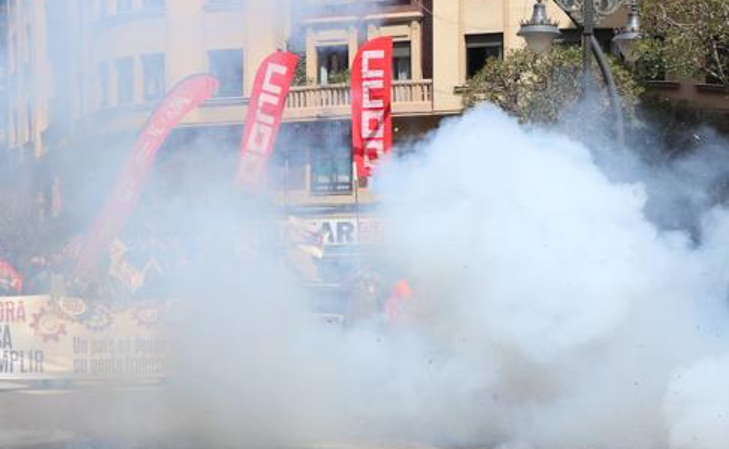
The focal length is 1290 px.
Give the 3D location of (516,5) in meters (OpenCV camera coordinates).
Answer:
(3.62, -5.24, 30.91)

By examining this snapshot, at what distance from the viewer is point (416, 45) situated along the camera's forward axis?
102 ft

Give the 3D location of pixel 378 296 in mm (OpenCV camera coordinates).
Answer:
(132, 667, 12043)

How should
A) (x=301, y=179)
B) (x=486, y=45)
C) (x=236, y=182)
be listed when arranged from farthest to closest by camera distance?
(x=486, y=45) > (x=301, y=179) > (x=236, y=182)

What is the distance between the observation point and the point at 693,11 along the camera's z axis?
2235 cm

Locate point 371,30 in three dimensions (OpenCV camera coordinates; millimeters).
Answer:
(144, -4167, 27763)

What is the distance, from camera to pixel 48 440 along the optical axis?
10.8m

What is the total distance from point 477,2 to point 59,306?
1869 cm

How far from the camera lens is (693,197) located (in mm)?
14566

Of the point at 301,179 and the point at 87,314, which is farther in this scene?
the point at 301,179

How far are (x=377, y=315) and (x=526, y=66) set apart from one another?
48.2ft

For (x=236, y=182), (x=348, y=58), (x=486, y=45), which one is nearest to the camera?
(x=236, y=182)

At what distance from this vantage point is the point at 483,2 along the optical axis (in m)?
31.1

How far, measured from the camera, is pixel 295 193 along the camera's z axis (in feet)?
56.6

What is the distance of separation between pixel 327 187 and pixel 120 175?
9255mm

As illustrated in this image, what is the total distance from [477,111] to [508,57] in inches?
618

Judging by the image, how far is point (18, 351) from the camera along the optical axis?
1449 centimetres

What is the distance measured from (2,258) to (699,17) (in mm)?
12397

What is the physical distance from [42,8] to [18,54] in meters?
0.68

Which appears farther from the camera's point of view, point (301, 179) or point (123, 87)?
point (301, 179)

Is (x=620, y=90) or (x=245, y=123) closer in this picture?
(x=245, y=123)

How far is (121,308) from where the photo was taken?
1421cm

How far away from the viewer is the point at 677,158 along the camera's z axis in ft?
87.0
